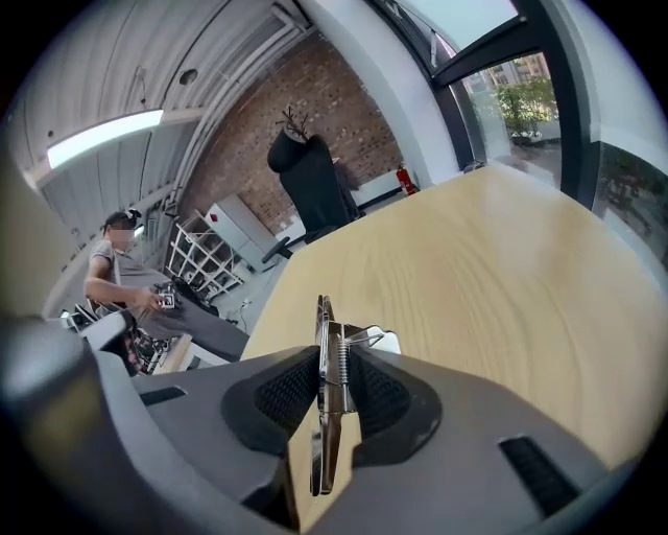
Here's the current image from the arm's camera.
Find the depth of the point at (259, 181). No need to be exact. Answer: 2.33 m
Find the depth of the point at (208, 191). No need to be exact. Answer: 2.50 m
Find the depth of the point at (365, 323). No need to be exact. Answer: 0.18 m
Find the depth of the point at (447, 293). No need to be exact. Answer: 0.14 m
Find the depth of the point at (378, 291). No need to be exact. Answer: 0.20 m
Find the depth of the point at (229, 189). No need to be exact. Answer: 2.46 m
